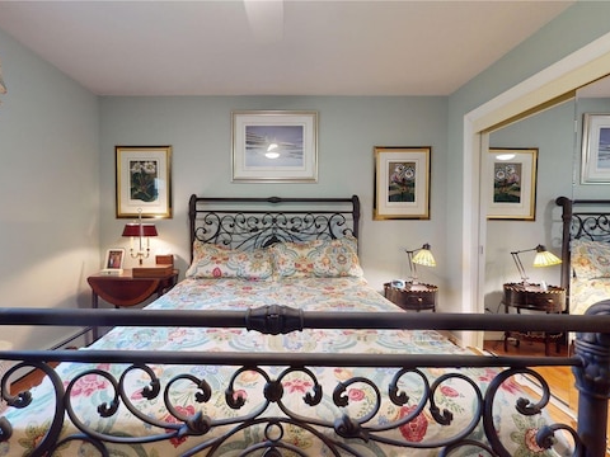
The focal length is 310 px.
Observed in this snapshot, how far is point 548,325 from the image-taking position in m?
0.78

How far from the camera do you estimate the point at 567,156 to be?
89.1 inches

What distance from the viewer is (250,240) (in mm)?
3156

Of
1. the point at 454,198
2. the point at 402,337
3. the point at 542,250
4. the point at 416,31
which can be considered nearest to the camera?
the point at 402,337

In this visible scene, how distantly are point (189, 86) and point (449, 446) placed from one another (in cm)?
315

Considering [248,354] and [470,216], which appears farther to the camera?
[470,216]

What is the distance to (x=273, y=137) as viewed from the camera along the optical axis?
312 centimetres

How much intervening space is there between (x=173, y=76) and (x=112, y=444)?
2.76m

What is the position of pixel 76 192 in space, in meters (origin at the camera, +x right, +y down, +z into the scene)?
(-2.14, -0.34, 2.66)

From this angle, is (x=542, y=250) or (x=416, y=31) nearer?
(x=416, y=31)

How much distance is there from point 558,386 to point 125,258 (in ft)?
12.3

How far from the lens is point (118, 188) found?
3.01 m

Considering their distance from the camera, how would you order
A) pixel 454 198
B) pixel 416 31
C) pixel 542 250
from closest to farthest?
pixel 416 31 → pixel 542 250 → pixel 454 198

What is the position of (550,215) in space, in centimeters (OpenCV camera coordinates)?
(189, -10, 259)

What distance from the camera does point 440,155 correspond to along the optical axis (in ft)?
10.8

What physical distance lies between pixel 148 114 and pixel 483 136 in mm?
3194

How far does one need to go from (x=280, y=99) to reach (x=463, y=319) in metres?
2.87

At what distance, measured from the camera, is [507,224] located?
114 inches

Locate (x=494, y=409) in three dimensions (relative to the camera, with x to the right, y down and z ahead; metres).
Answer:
(0.53, 0.51, 0.92)

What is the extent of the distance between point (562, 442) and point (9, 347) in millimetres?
2511

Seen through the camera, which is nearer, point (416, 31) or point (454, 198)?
point (416, 31)

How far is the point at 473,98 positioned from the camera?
9.48 ft

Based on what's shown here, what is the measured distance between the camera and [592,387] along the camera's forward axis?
78 centimetres
